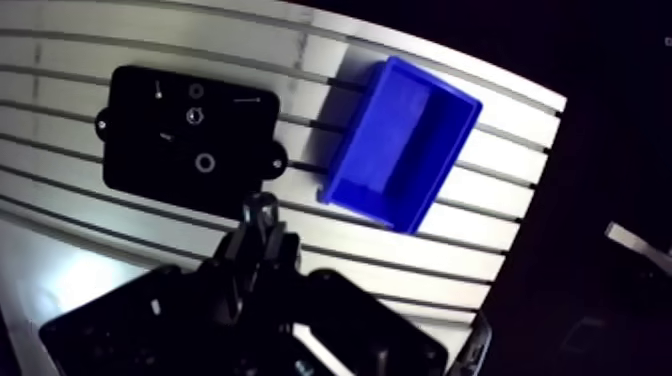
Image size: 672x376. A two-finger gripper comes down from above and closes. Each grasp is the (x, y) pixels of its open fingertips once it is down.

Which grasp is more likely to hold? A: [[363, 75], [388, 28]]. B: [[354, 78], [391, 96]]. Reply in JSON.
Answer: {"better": "B", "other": "slips"}

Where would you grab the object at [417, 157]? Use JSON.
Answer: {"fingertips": [[341, 111], [375, 129]]}

